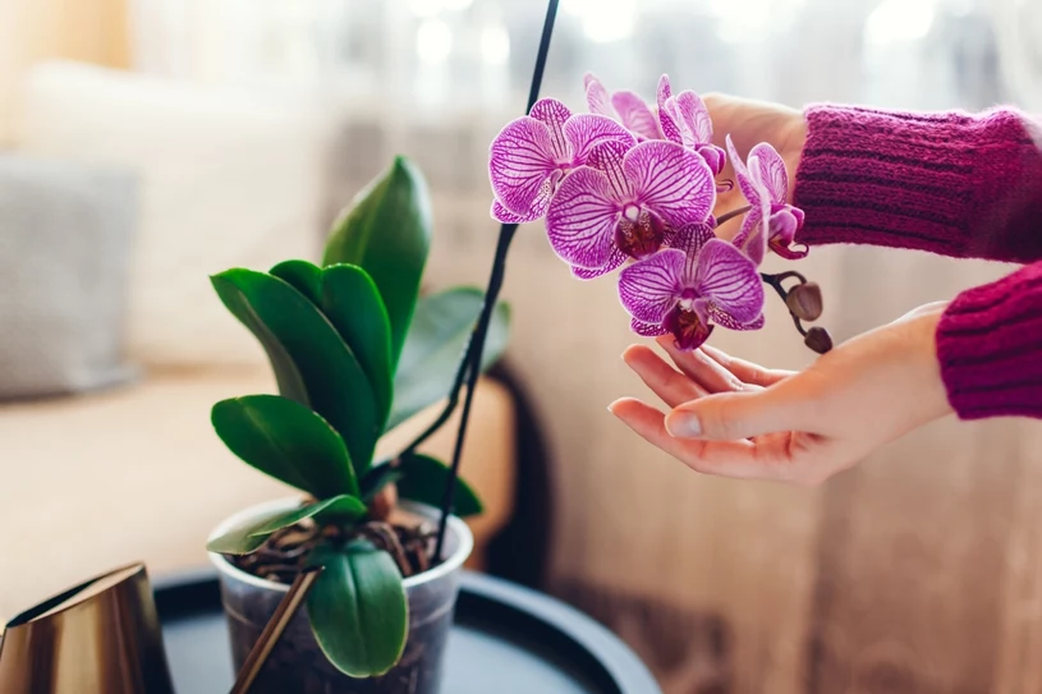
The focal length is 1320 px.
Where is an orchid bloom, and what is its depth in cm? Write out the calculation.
Pixel: (628, 205)
Endpoints: (550, 240), (708, 168)
Apparent span = √((708 − 550)² + (240 − 168)²) = 174 px
Real span ≈ 7.6 cm
Distance = focal length × real span / apparent span = 1320 × 7.6 / 174 = 57.7 cm
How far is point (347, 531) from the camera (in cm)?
71.3
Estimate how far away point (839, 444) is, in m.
0.60
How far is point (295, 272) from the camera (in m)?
0.67
